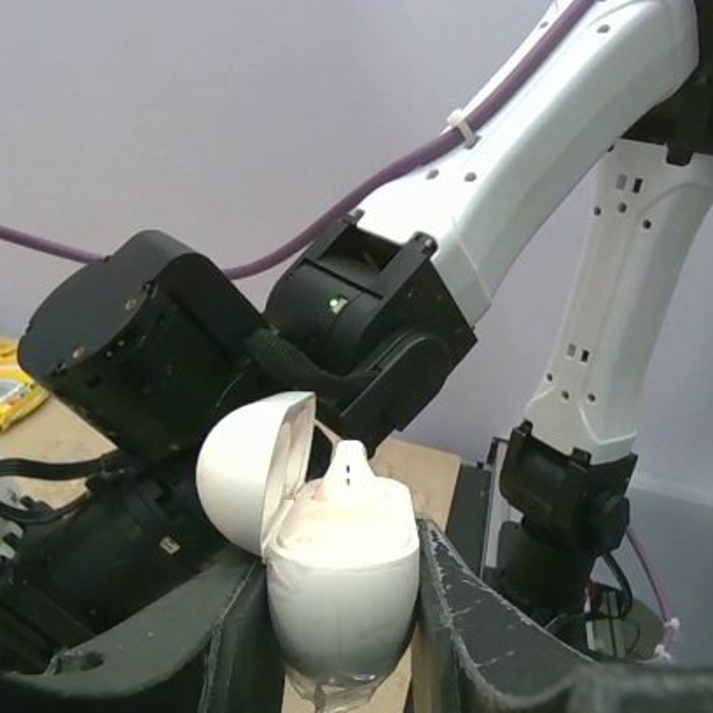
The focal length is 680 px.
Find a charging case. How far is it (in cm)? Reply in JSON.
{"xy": [339, 551], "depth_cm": 9.9}
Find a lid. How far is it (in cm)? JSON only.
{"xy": [250, 467], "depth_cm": 10.1}
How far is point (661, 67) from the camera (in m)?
0.32
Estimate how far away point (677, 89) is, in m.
0.33
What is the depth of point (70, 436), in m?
0.64
